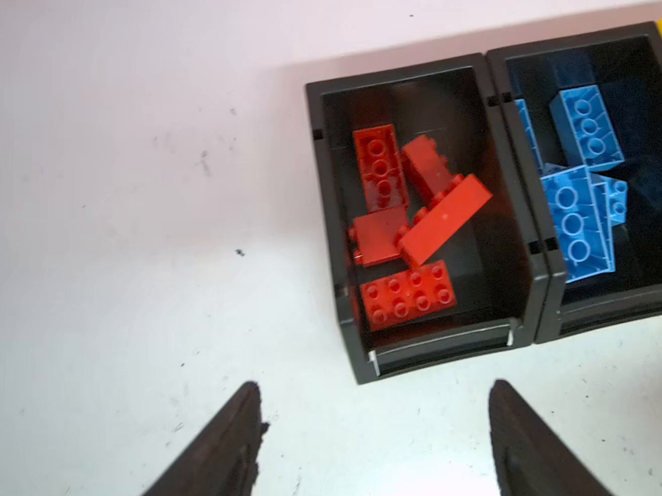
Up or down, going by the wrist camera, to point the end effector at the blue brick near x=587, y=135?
Up.
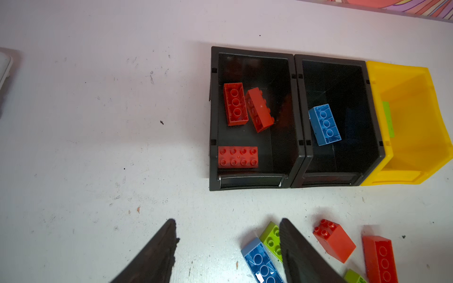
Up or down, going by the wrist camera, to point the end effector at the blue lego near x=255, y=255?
Down.
